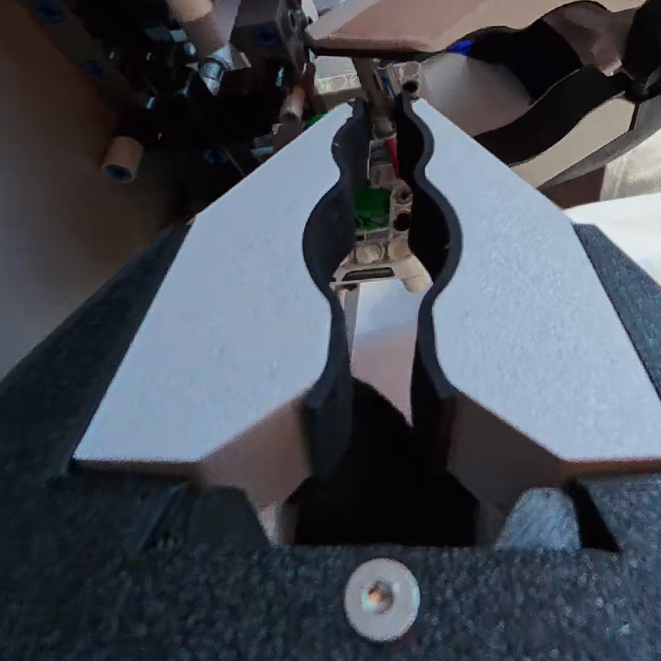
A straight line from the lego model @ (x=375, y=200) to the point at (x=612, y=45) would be 4 inches long.
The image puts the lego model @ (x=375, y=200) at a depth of 6 inches.
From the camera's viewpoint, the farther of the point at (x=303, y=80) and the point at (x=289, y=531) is the point at (x=289, y=531).
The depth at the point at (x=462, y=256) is 4 inches.
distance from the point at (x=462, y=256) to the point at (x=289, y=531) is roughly 6 inches
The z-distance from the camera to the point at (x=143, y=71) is 5 inches.
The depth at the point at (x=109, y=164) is 5 inches.
